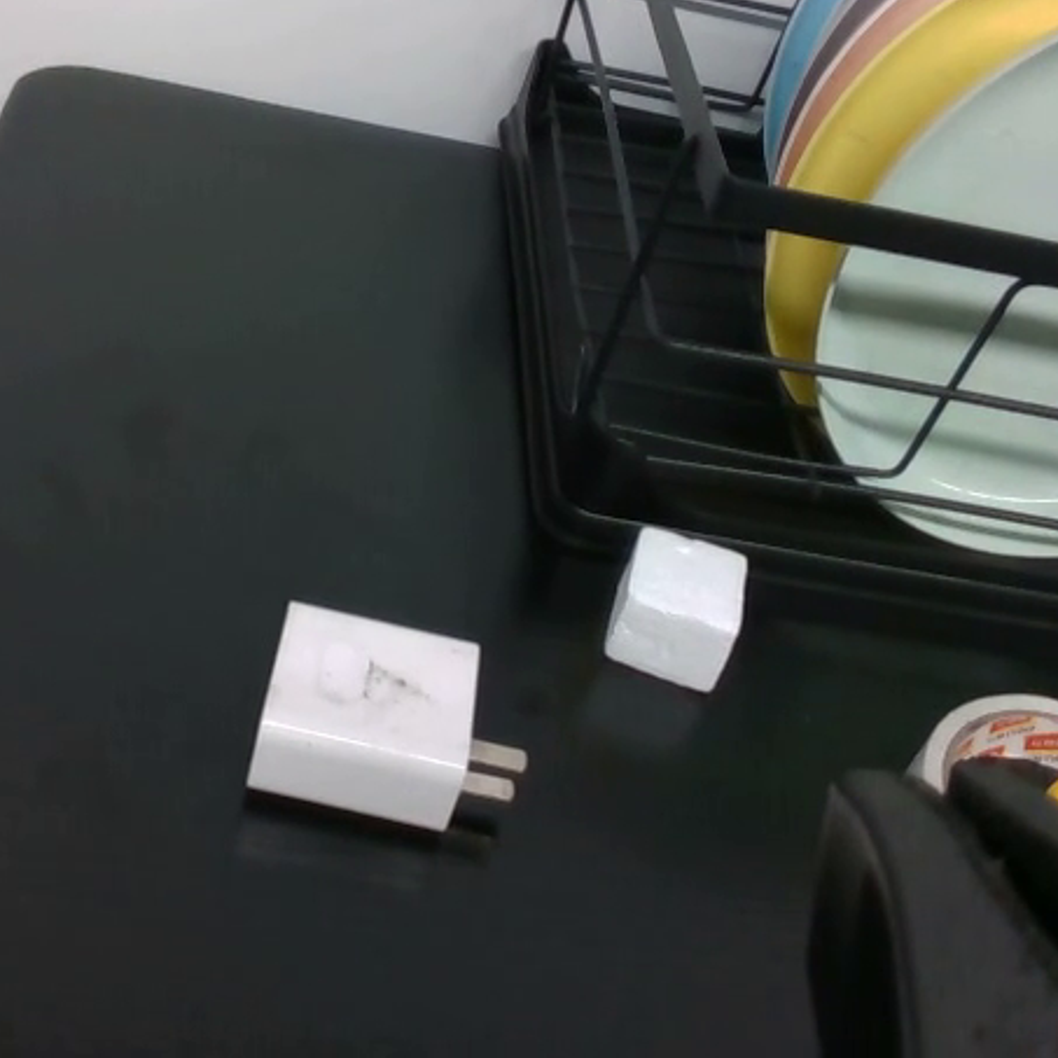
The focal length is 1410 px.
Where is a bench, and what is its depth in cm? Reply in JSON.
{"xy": [115, 519], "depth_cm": 44.1}
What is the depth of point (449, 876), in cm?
36.4
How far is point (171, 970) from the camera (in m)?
0.33
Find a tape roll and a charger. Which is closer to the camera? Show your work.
Tape roll: at (1024, 746), depth ≈ 42.4 cm
Charger: at (365, 715), depth ≈ 36.1 cm
Comparison: 36.1 < 42.4
Closer to the camera: charger
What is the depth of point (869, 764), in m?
0.42
